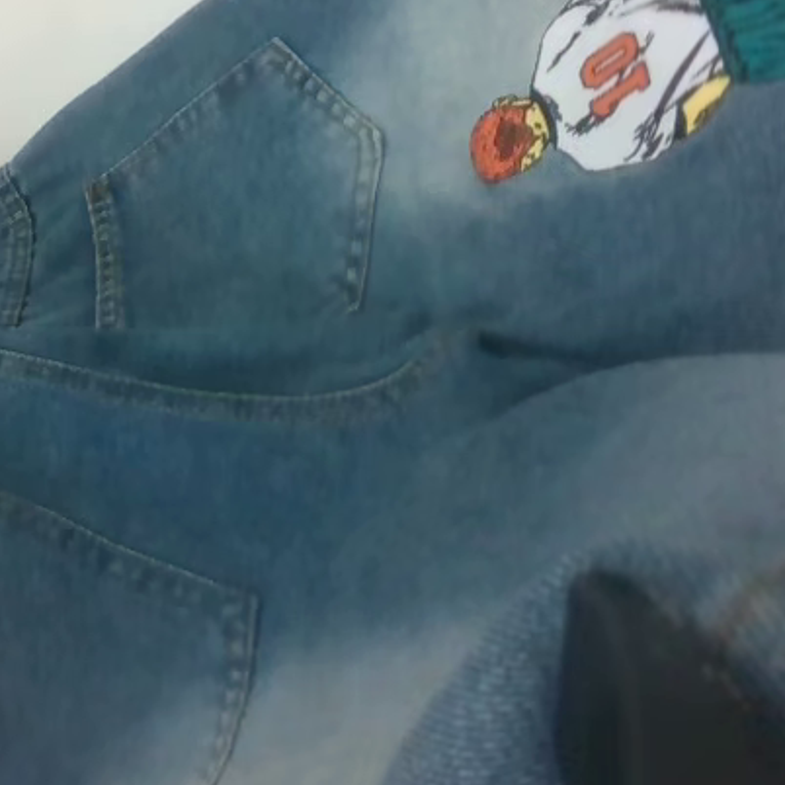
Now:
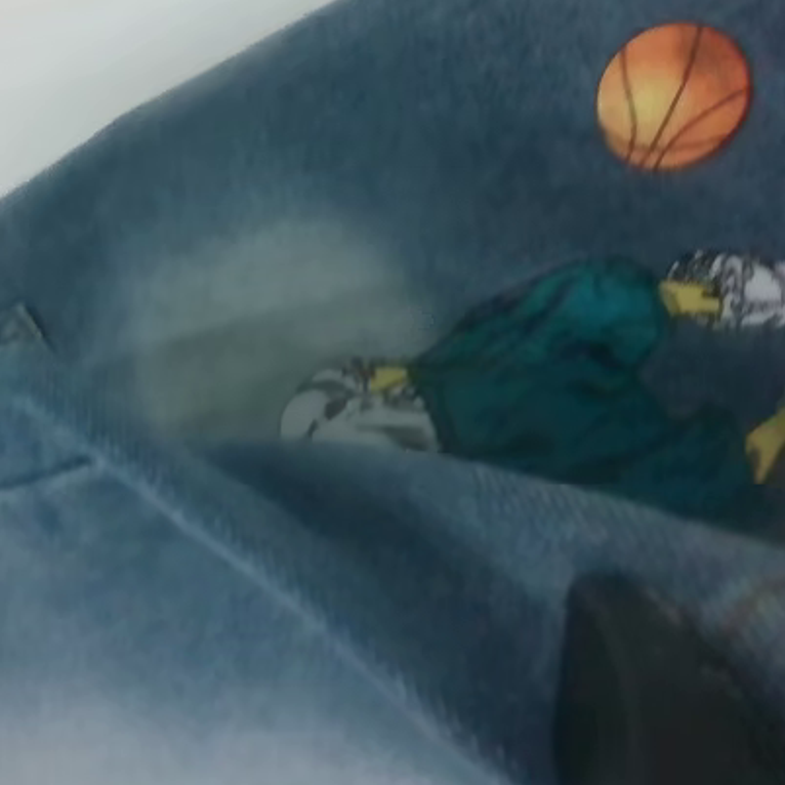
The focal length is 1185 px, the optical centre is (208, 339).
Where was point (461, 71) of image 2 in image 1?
out of view
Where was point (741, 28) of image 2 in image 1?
out of view
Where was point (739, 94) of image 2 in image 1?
out of view
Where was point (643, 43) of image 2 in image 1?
out of view
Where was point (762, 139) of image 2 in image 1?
out of view
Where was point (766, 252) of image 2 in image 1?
out of view
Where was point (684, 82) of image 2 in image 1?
out of view
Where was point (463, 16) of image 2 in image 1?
out of view
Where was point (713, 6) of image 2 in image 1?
out of view
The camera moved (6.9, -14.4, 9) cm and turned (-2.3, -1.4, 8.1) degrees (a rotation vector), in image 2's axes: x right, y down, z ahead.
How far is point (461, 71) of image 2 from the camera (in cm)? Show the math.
Match in image 1: out of view, so can't triangulate
Depth by eye ≈ 24.6 cm
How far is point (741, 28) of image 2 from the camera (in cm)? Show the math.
Match in image 1: out of view, so can't triangulate
Depth by eye ≈ 21.4 cm
